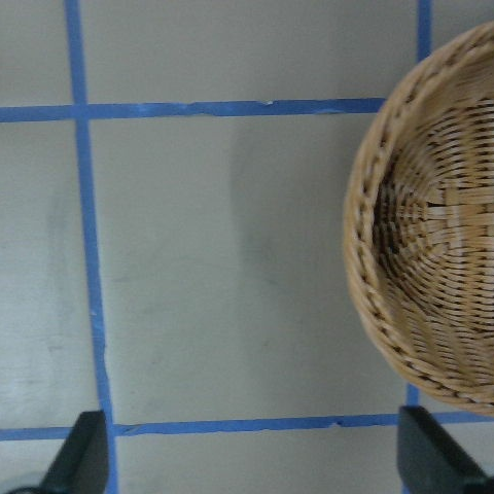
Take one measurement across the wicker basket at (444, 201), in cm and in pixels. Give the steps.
Physical span ≈ 20.4 cm
Edge pixels: (442, 47), (442, 400)
Span in the image = 400 - 47 = 353 px
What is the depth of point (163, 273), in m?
0.346
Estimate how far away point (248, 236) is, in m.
0.343
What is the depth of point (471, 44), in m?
0.263
